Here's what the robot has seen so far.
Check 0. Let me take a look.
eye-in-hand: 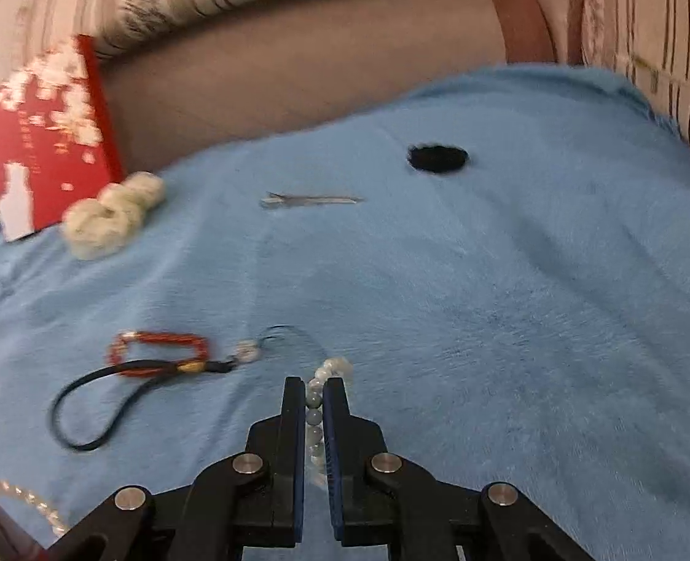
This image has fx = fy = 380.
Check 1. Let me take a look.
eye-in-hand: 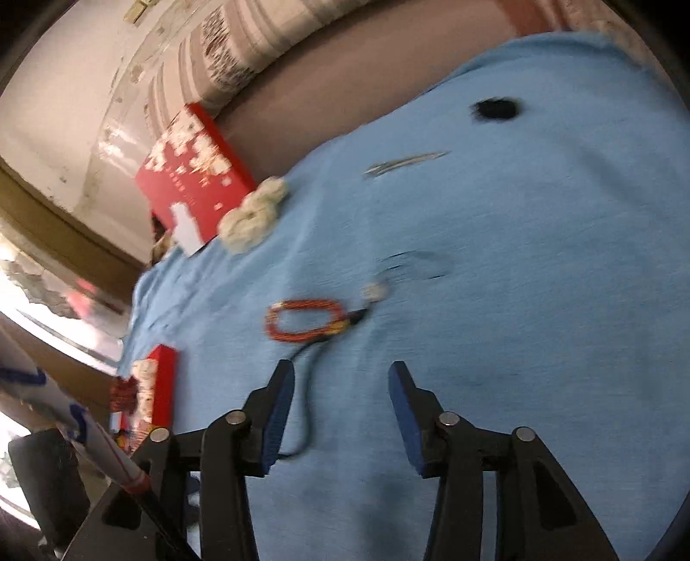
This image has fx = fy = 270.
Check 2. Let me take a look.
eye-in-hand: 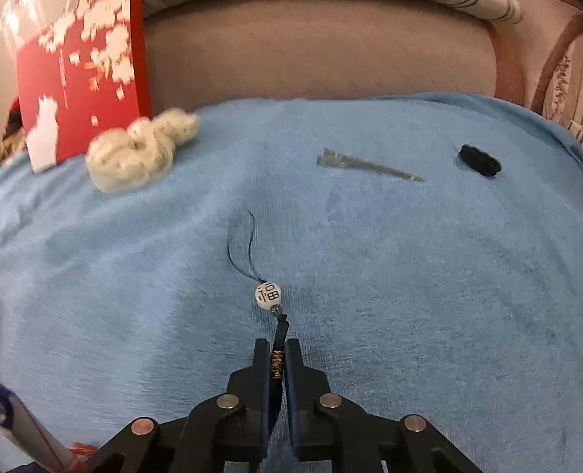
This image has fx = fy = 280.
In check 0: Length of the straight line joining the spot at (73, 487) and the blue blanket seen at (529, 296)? 29.0 centimetres
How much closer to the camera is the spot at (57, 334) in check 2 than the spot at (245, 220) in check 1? 20.5 centimetres
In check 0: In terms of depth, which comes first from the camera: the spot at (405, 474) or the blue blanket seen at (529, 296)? the spot at (405, 474)
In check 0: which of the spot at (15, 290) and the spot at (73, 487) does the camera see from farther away the spot at (15, 290)
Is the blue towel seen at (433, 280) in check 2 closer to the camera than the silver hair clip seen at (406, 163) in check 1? yes
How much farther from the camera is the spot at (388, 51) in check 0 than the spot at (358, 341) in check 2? 29.1 centimetres
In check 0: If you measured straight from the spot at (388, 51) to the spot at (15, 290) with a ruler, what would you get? 53.8 centimetres
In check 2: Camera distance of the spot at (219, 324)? 12.8 centimetres
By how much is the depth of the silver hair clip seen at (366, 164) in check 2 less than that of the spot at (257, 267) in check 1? 7.9 centimetres
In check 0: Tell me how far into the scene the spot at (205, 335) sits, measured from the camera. 22.4 centimetres
